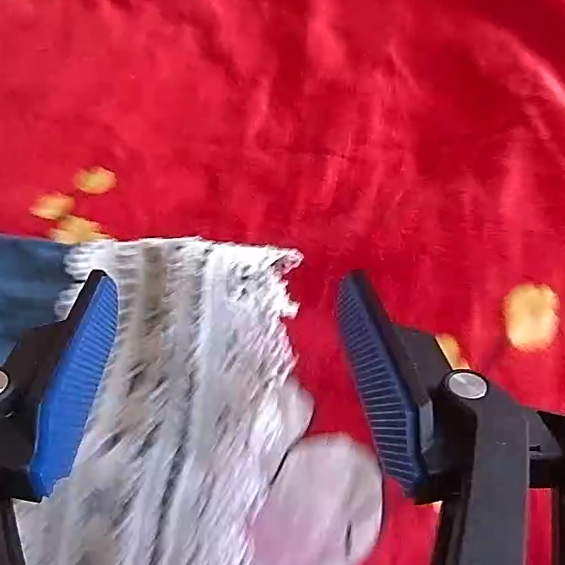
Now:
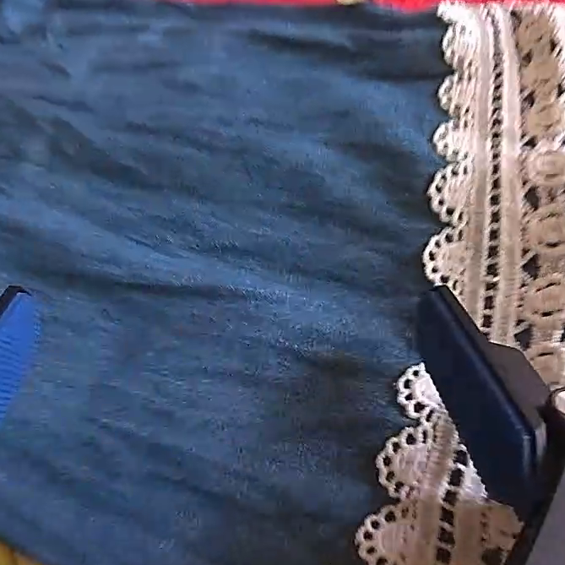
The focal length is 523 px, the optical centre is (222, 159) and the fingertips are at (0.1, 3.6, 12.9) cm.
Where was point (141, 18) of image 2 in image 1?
out of view
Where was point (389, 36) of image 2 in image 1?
[24, 293]
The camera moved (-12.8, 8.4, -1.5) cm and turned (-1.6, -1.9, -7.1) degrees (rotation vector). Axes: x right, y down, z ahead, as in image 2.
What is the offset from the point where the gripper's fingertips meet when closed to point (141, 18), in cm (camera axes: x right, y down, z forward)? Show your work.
In image 1: out of view, so can't triangulate
Depth ≈ 23.2 cm
Right of the camera ≈ -3.7 cm
Down from the camera ≈ -6.5 cm
From the fingertips = (right, down, depth) − fingertips = (-3.7, -6.5, 23.2) − (0.1, 3.6, 12.9) = (-3.8, -10.1, 10.3) cm
If I closed now, would that point be between the fingertips? no
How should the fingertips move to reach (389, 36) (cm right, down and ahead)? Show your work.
In image 1: (24, 293)
Lens distortion: noticeable, but triangulation still works here
With the camera's turn undone = (24, 293) rotated by (1.6, 1.9, 7.1) degrees = (31, 252)
Disparity in x = 31 − 389 = -358 px
Pixels from centre = 31 − 222 = -191 px
Depth = (focal length × move right − pixels from centre × move ahead) / disparity = (523 × (-12.8) − (-191) × (-1.5)) / (-358) = (-6694.4 − 286.5) / (-358) = -6980.9 / (-358) = 19.5 cm
Right of the camera ≈ 6.6 cm
Down from the camera ≈ -4.9 cm
From the fingertips = (right, down, depth) − fingertips = (6.6, -4.9, 19.5) − (0.1, 3.6, 12.9) = (6.5, -8.5, 6.6) cm
If I closed now, would that point be between the fingertips? no
